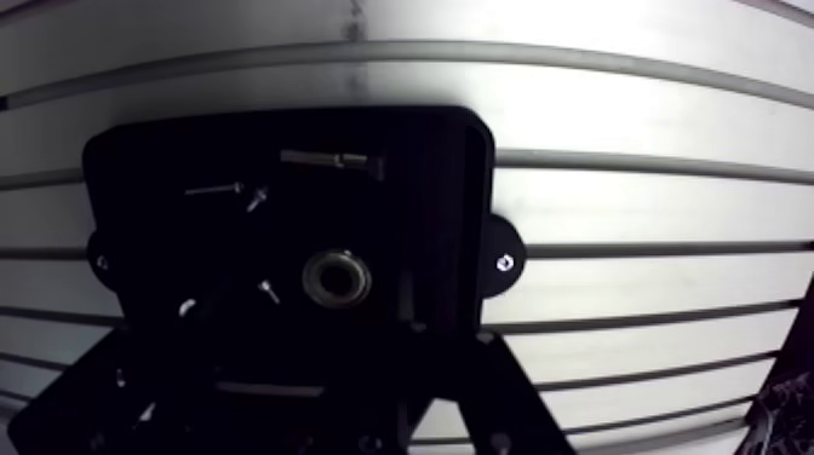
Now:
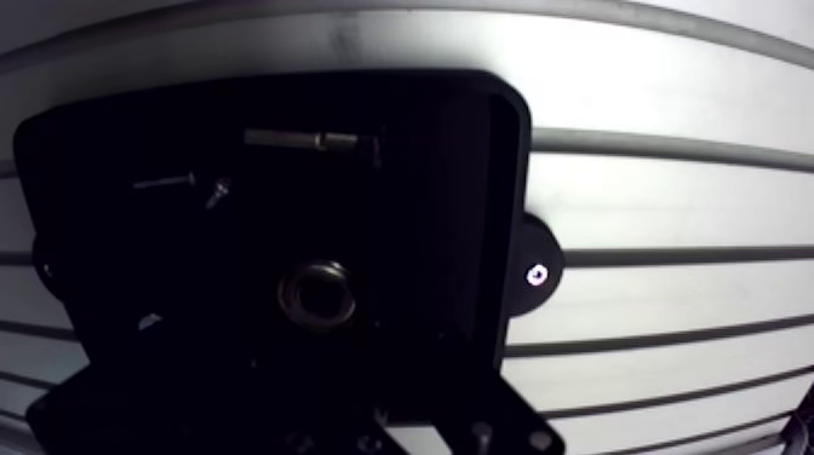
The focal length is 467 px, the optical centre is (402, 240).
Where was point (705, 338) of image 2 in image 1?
[658, 322]
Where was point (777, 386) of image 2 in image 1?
[738, 369]
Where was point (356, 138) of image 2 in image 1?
[366, 158]
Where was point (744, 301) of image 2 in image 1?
[691, 291]
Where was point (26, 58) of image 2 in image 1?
[89, 84]
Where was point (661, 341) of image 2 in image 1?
[618, 324]
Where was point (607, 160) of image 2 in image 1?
[560, 173]
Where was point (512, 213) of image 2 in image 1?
[482, 214]
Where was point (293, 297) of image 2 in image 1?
[314, 280]
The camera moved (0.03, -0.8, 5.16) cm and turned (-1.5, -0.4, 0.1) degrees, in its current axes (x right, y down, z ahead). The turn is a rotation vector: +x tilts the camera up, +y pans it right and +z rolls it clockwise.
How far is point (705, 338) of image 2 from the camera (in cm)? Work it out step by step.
In image 1: (658, 322)
Lens distortion: too large to triangulate
Depth ~ 21.0 cm
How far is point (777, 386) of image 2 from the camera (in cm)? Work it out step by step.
In image 1: (738, 369)
Lens distortion: too large to triangulate
Depth ~ 23.5 cm
